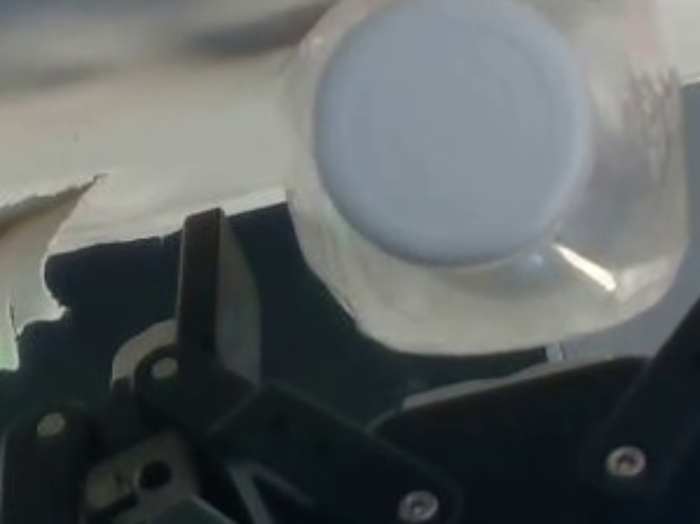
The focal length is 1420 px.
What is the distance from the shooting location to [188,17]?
21.6 centimetres

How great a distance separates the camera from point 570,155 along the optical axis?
0.526 ft

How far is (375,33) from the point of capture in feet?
0.533

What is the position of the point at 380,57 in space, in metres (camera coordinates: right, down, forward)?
(0.003, -0.023, 0.162)

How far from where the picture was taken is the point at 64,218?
18.40 inches

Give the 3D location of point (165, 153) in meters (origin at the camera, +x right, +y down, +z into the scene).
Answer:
(-0.056, -0.033, 0.434)

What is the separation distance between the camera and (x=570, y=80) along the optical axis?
161 millimetres

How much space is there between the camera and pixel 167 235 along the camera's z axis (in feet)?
3.460

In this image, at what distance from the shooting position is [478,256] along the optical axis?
16.2cm

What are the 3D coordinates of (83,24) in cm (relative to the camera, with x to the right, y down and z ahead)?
(-3.7, -3.3, 20.1)

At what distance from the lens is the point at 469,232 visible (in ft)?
0.527

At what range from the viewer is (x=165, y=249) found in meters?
1.076
